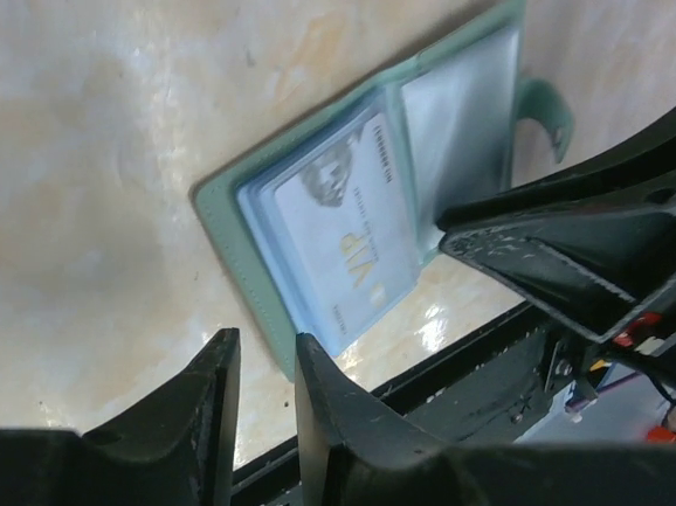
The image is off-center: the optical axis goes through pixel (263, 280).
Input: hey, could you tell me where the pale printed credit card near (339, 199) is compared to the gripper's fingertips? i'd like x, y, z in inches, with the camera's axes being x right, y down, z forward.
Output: (1.1, -2.0, 1.6)
